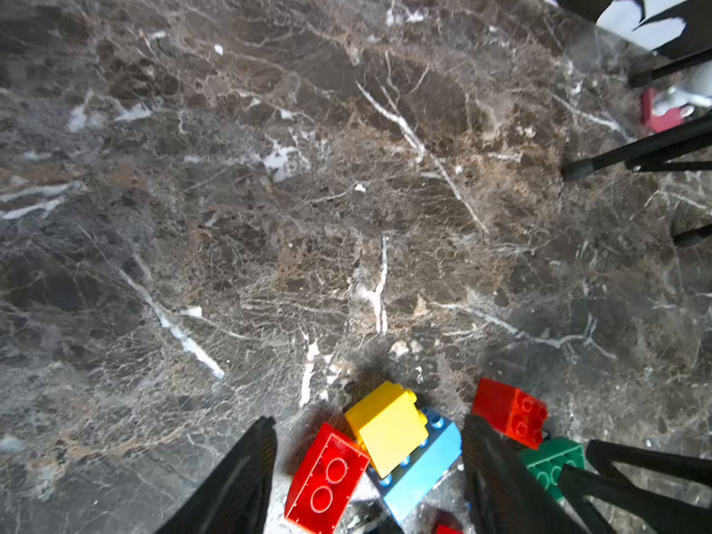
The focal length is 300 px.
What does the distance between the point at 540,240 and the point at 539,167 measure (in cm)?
7.5

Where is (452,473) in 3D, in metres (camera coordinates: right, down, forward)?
(0.076, 0.150, 0.235)

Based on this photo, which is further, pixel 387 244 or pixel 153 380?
pixel 387 244

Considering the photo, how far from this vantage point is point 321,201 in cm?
22.6

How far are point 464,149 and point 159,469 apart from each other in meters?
0.32

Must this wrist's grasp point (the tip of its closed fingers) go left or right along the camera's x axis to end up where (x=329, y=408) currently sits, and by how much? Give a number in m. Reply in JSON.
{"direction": "left", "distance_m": 0.021}

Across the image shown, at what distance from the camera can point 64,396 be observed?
0.17m

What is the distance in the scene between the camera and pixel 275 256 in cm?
21.0

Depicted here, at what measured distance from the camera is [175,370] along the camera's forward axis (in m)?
0.18

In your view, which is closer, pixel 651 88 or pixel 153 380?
pixel 153 380

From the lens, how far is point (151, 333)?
0.599 feet

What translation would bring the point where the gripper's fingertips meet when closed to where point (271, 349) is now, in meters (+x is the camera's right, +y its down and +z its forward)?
(-0.059, 0.003, 0.106)

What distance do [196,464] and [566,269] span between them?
35.0 cm

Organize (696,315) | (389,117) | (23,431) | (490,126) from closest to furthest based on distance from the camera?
(23,431) → (389,117) → (490,126) → (696,315)

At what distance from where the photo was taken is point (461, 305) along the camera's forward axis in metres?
0.26

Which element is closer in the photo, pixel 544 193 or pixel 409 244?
pixel 409 244

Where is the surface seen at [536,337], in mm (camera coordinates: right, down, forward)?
(170, 61, 278)

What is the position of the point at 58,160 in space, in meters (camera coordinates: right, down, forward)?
(-0.172, -0.058, 0.178)

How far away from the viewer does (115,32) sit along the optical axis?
195mm

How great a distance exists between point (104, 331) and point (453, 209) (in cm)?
26.0

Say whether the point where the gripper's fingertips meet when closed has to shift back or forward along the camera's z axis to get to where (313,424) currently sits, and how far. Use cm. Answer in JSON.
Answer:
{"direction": "forward", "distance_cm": 10.9}

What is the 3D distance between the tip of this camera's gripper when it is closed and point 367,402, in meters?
0.12

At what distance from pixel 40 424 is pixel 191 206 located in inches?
5.20

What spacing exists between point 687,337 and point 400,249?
1.311 ft

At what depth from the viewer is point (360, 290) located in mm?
227

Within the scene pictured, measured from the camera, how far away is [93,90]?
187mm

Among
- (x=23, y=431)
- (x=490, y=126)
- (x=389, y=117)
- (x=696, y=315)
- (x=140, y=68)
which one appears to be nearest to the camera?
(x=23, y=431)
